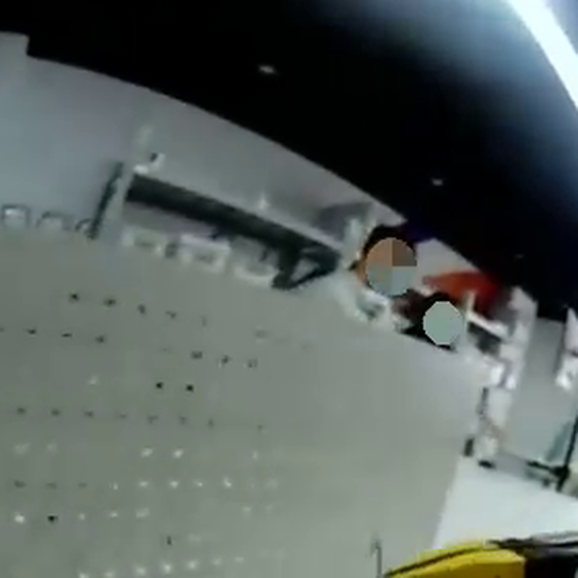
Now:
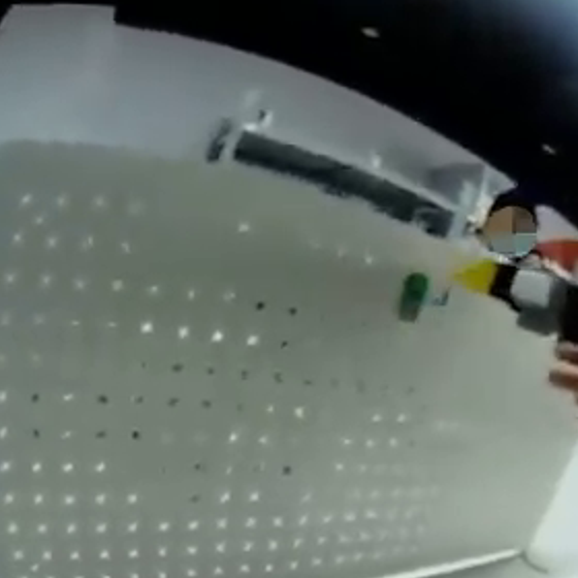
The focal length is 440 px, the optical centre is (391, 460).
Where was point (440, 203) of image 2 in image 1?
[327, 242]
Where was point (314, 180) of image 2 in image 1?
[203, 223]
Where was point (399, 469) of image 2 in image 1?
[260, 535]
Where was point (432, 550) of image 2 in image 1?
out of view
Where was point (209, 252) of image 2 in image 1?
[44, 330]
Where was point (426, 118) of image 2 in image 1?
[316, 156]
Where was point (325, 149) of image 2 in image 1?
[213, 191]
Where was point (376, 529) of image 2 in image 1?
out of view
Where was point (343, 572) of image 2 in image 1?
out of view
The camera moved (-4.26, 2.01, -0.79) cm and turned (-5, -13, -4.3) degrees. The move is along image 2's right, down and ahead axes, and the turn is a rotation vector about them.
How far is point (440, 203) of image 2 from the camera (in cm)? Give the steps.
Same point in image 1: (327, 242)
Lens distortion: too large to triangulate
Depth ≈ 242.8 cm
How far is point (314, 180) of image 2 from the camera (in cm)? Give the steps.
Same point in image 1: (203, 223)
Lens distortion: too large to triangulate
Depth ≈ 234.7 cm
